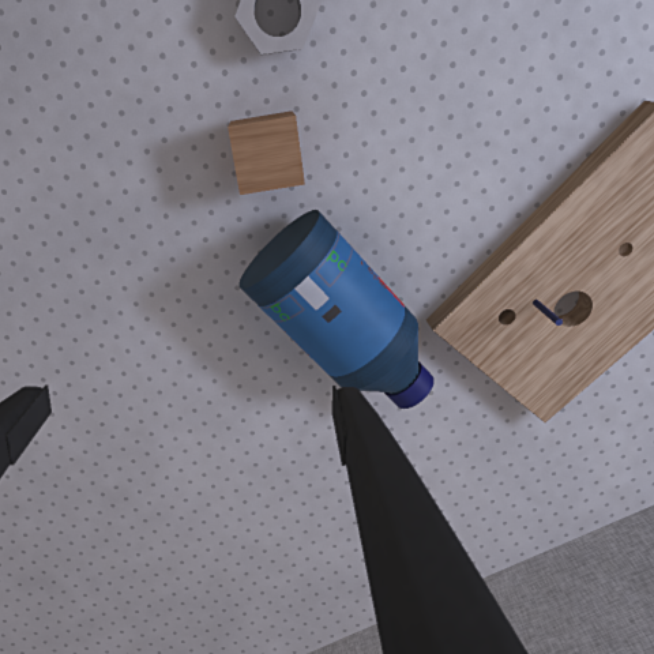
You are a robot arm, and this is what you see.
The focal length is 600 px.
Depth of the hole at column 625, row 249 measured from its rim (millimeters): 5
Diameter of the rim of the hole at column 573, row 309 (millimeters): 24
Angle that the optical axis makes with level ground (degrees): 66
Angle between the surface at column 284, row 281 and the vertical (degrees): 81
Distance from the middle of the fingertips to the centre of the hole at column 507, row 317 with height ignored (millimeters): 188
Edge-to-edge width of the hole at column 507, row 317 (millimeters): 11
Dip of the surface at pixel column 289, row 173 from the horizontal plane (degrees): 0
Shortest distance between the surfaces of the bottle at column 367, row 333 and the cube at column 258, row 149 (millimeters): 18
